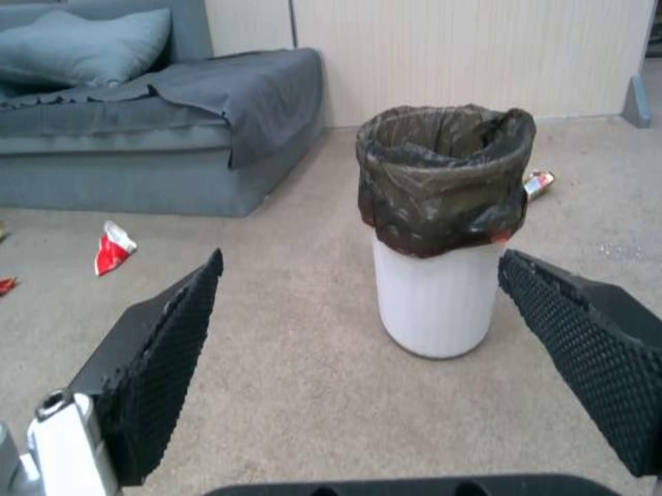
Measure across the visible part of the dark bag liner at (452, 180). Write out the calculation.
Real size ≈ 22.5 cm
Opposite edges: (359, 182), (521, 179)
Apparent size = √((521 - 359)² + (182 - 179)²) = 162 px
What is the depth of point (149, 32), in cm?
148.8
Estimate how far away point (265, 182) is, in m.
1.17
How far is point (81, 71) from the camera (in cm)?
132.5
